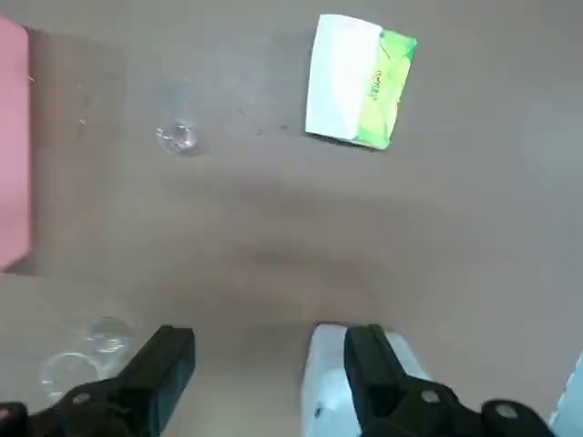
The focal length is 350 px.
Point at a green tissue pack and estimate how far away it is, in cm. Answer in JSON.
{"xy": [357, 81], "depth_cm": 39.6}
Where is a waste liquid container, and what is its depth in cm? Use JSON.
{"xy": [11, 147], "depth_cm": 42.0}
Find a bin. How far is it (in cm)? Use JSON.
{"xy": [319, 392], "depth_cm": 43.8}
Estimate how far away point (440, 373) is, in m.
0.576
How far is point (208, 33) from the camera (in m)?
0.440
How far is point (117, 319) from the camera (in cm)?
53.4
